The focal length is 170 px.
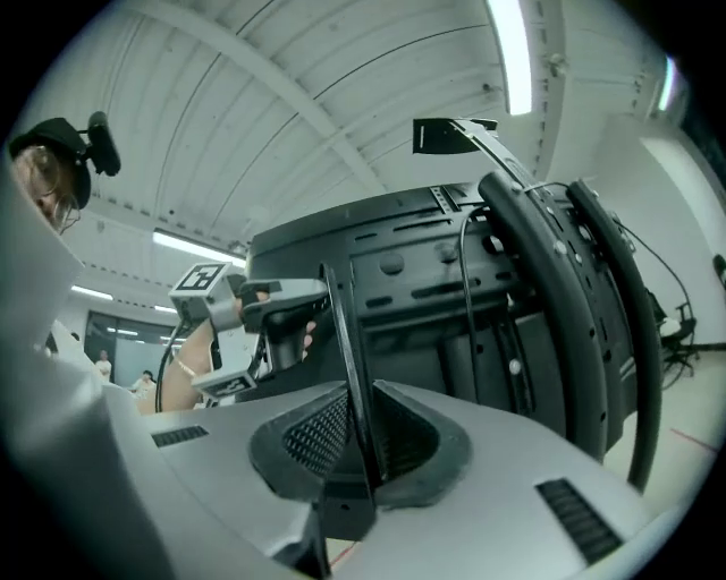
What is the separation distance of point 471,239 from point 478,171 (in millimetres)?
2108

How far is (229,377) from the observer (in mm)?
122

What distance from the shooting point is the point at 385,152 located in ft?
4.019

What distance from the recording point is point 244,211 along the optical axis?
1.414 metres

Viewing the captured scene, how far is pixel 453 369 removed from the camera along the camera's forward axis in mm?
209

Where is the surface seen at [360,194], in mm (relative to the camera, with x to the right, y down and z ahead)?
(-15, -1006, 1553)

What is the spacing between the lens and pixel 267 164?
3.540 ft

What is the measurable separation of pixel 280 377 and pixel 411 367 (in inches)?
8.74

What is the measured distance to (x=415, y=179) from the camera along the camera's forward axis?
1.525 meters

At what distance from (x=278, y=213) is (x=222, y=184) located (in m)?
0.606

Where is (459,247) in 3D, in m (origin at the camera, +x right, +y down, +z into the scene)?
(0.115, -0.056, 0.180)

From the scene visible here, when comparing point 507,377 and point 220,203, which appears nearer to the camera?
point 507,377

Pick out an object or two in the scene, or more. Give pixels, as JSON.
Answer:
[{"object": "cable", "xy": [339, 339]}]

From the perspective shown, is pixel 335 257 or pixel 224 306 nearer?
pixel 224 306

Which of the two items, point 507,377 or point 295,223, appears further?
point 295,223

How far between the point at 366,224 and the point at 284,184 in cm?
143.7

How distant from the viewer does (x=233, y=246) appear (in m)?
1.685

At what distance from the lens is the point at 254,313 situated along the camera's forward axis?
16.9cm
